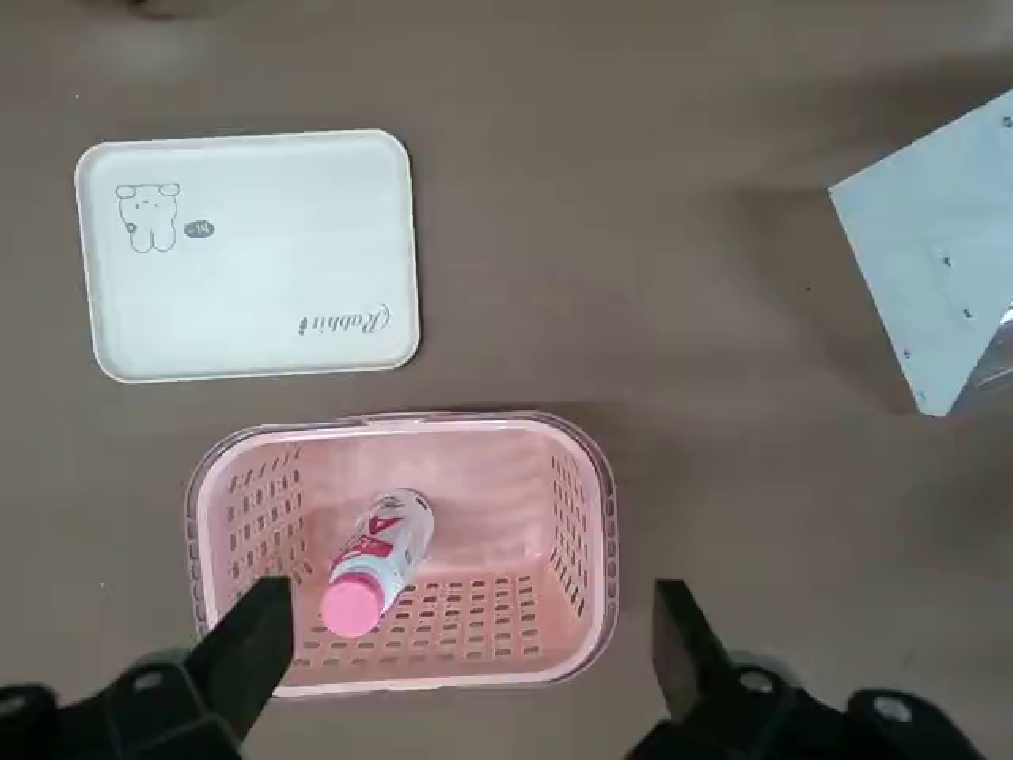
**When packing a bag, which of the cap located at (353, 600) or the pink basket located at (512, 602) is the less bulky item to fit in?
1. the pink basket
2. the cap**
2. the cap

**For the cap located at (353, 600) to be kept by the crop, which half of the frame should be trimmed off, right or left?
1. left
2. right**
2. right

